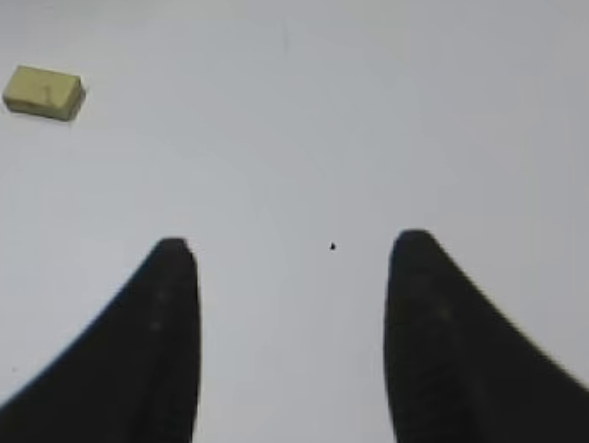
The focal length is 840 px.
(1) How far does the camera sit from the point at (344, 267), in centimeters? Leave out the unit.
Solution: 36.5
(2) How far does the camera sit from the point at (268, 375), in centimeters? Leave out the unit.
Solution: 34.3
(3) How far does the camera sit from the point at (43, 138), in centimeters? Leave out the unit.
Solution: 40.2
